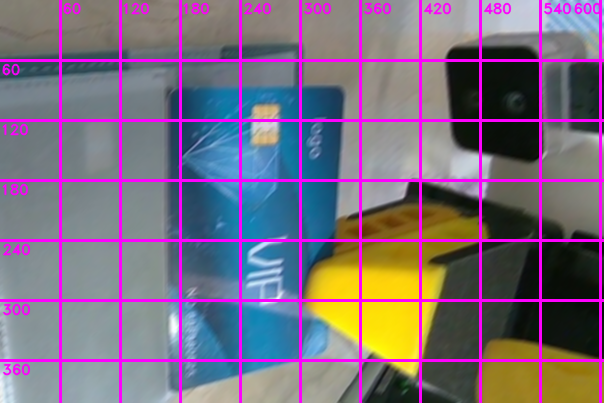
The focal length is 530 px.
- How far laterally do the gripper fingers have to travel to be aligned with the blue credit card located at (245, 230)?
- Right by 3 mm.
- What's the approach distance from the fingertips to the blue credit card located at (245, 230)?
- 56 mm.
